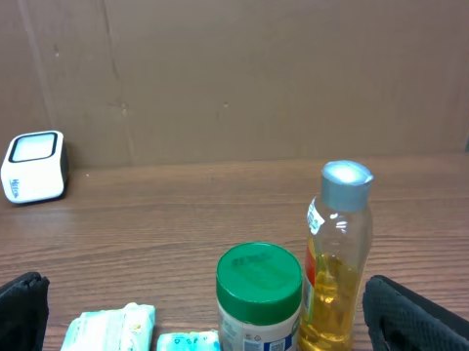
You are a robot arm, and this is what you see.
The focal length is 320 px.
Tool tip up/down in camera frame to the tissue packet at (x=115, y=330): down
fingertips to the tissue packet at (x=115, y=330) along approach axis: 10.9 cm
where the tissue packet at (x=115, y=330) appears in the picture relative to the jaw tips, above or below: below
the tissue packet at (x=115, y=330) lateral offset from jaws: left 7.9 cm
